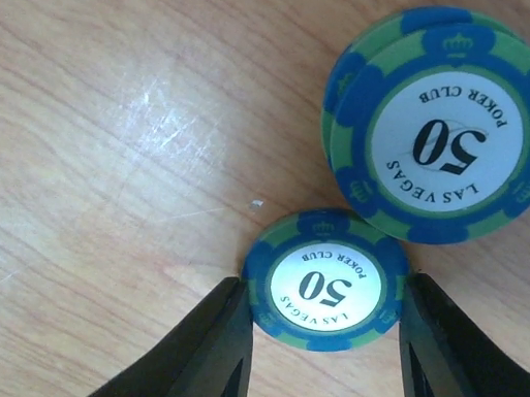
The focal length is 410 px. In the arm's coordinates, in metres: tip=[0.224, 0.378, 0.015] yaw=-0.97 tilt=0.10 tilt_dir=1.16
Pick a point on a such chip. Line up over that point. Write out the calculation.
Such chip: pixel (324, 274)
Spot straight below the gripper: (324, 296)
Offset right in the picture ≈ 0.000 m
Offset up in the picture ≈ 0.011 m
Picture right, in the arm's axes = (cos(yaw), sin(yaw)) = (cos(-0.97), sin(-0.97)) = (0.565, -0.825)
Picture up, in the arm's axes = (-sin(yaw), cos(yaw)) = (0.825, 0.565)
Move = offset right · picture right + offset up · picture up = 0.000 · (0.565, -0.825) + 0.011 · (0.825, 0.565) = (0.009, 0.006) m
Goal = tip + move = (0.224, 0.378) + (0.009, 0.006) = (0.233, 0.384) m
Distance to move = √(0.009² + 0.006²) = 0.011 m
Lined up before the move (within 0.02 m)? 0.011 < 0.02, so yes
